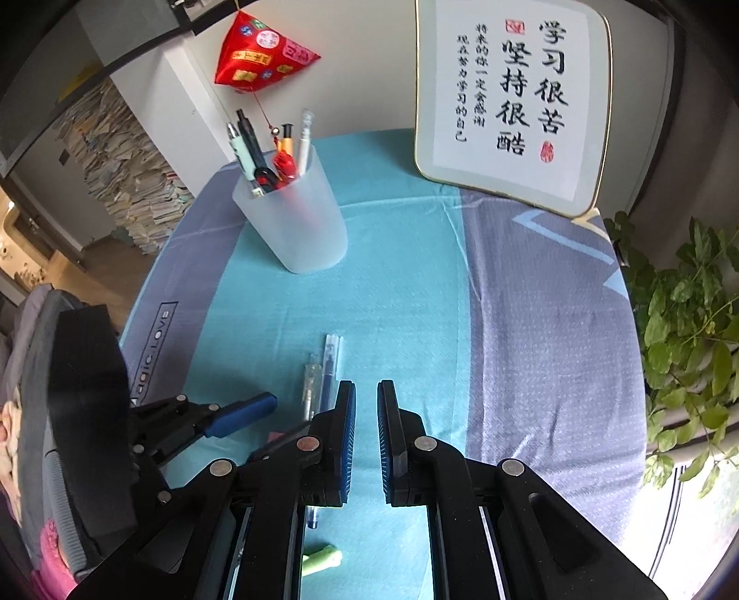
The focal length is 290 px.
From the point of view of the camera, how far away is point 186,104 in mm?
437

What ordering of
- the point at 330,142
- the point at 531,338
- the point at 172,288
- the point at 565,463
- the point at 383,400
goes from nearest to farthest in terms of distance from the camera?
1. the point at 383,400
2. the point at 565,463
3. the point at 531,338
4. the point at 172,288
5. the point at 330,142

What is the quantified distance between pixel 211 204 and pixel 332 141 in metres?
0.21

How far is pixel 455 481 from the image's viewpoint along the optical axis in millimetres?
62

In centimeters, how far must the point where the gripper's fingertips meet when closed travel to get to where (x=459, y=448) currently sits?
8.1

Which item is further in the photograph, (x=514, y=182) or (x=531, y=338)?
(x=514, y=182)

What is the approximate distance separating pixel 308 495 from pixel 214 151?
31.59 inches

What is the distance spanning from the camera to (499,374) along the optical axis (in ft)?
0.58

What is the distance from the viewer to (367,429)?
7.12 inches

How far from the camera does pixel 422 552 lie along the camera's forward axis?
13.2 cm

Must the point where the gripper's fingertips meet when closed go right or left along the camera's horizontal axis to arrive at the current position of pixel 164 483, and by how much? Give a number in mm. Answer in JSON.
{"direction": "left", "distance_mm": 96}

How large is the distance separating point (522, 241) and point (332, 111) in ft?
1.75

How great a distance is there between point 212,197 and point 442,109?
14.52 inches

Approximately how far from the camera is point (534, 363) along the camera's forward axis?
6.80 inches

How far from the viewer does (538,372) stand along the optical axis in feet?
0.56

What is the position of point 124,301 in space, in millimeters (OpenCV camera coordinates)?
(-1466, -87, 1248)

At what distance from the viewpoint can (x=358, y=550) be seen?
14.0 centimetres

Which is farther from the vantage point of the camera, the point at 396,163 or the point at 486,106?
the point at 396,163

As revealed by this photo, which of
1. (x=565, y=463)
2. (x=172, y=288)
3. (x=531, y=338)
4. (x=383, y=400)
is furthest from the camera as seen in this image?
(x=172, y=288)

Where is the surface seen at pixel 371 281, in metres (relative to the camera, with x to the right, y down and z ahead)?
(0.003, -0.028, 0.235)

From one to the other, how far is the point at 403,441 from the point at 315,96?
667 mm

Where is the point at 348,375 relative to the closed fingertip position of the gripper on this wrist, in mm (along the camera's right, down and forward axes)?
(-15, 7, 73)

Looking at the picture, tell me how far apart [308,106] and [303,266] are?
505 mm

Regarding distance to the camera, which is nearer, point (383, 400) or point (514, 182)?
point (383, 400)

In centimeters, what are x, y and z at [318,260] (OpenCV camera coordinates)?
(-4.3, -4.9, 24.4)

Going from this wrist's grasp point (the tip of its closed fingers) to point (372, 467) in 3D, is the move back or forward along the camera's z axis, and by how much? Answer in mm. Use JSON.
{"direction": "forward", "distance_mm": 38}

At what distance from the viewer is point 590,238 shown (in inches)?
7.96
